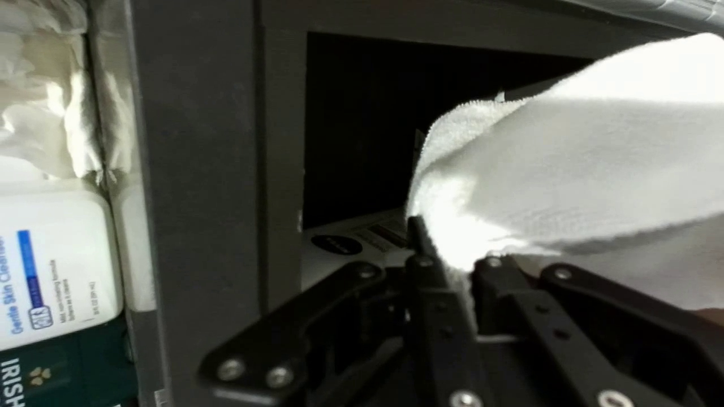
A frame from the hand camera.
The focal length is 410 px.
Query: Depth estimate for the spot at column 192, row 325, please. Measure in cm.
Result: Its depth is about 16 centimetres.
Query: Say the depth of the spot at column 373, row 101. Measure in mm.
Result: It's about 391 millimetres away.
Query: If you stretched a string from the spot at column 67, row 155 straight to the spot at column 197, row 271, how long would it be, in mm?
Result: Estimated: 181 millimetres.
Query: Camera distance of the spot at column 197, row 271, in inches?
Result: The camera is 6 inches from the spot at column 197, row 271.
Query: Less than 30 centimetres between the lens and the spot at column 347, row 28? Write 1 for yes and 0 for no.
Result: 1
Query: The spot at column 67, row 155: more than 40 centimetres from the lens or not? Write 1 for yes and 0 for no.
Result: 0
